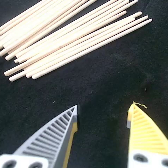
Say the depth of the chopsticks at (69,35). Report lengths in cm.
21.6 centimetres
Say the depth of the spot at (49,55). Report lengths in cm.
20.7 centimetres
Say the depth of the spot at (106,49). Report lengths in cm.
21.4 centimetres
